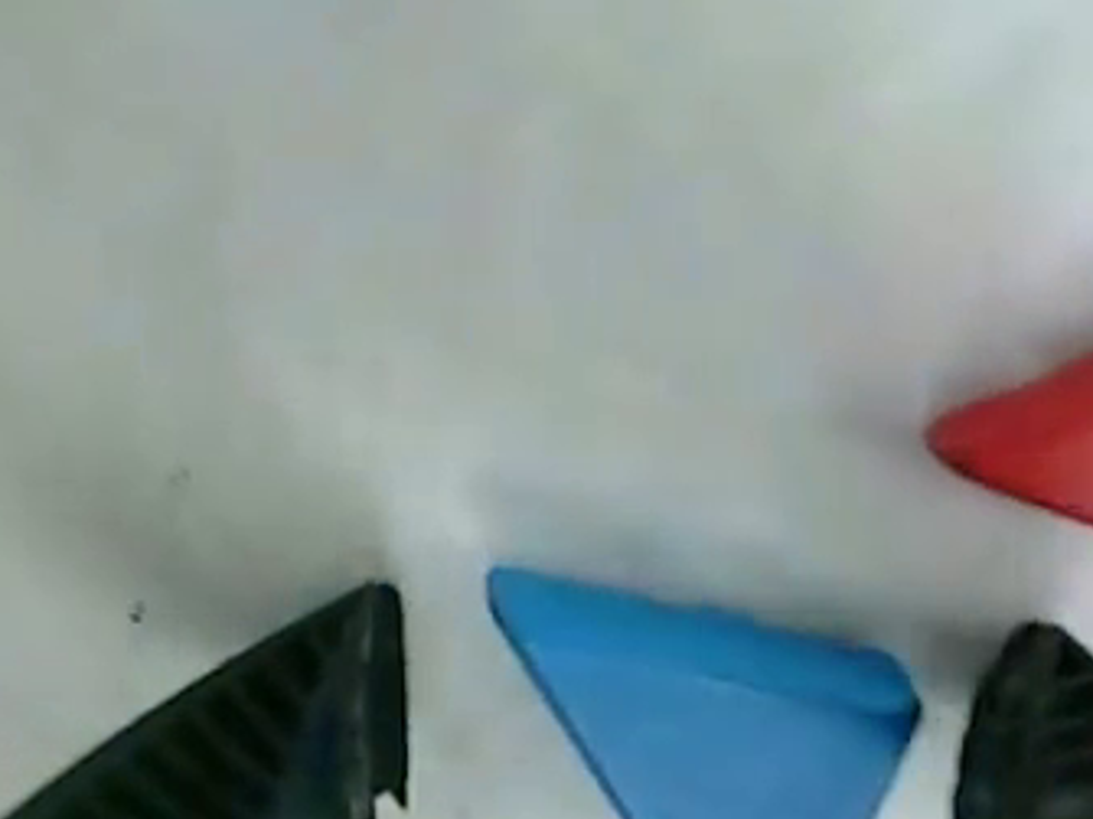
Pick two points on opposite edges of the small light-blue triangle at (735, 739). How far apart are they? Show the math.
Physical span ≈ 2.5 cm
Edges: (619, 813), (875, 650)
Span in the image = √((875 - 619)² + (813 - 650)²) = 303 px
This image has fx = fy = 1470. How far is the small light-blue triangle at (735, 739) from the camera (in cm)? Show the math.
Depth = focal length · physical span / span in the image = 1470 · 2.5 / 303 = 12.1 cm
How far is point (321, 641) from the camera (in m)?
0.114
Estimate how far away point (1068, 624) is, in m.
0.122
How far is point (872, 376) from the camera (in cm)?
11.4
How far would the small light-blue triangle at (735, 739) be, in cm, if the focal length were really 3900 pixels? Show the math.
Depth = focal length · physical span / span in the image = 3900 · 2.5 / 303 = 32.2 cm
